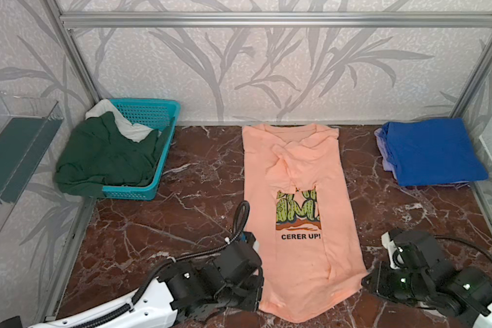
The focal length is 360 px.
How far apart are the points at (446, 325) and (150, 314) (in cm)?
68.2
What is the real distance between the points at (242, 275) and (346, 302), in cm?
37.0
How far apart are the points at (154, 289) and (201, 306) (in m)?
0.08
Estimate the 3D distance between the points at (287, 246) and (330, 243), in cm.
11.4
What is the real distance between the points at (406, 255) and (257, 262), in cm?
26.0
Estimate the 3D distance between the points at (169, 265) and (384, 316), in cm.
53.7
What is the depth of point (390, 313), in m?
0.84
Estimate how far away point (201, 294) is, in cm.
55.0
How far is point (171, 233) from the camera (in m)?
0.98
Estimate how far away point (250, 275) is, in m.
0.70
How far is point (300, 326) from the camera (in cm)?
82.6
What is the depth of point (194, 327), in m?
0.83
